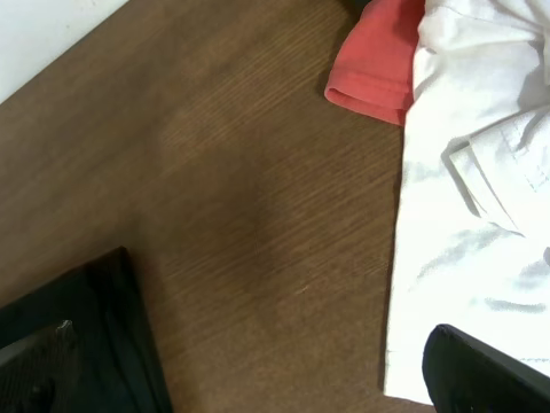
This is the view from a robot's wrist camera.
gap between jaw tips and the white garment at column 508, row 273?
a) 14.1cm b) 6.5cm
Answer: a) 14.1cm
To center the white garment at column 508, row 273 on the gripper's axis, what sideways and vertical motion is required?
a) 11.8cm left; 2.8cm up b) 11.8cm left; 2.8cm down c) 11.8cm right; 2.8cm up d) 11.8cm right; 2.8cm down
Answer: d) 11.8cm right; 2.8cm down
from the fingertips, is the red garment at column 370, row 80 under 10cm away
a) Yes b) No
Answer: b) No
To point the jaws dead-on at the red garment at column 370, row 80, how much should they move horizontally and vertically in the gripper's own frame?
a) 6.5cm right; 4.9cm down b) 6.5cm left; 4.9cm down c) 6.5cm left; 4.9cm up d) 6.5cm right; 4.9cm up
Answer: d) 6.5cm right; 4.9cm up
